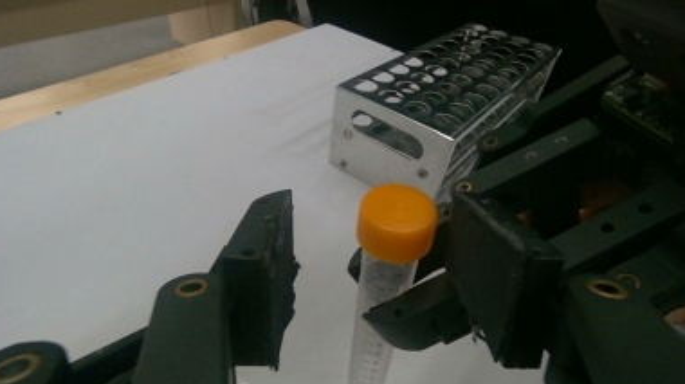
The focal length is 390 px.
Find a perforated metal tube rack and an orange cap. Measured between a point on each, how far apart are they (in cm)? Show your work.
Perforated metal tube rack: at (417, 107), depth ≈ 28.8 cm
Orange cap: at (397, 211), depth ≈ 10.5 cm
Difference across the image ≈ 9.1 cm
Depth difference = 28.8 − 10.5 = 18.3 cm
Total distance = √(difference across the image² + depth difference²) = √(9.1² + 18.3²) = 20.4 cm
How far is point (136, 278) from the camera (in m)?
0.248
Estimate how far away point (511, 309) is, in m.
0.071
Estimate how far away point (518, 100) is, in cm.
34.8
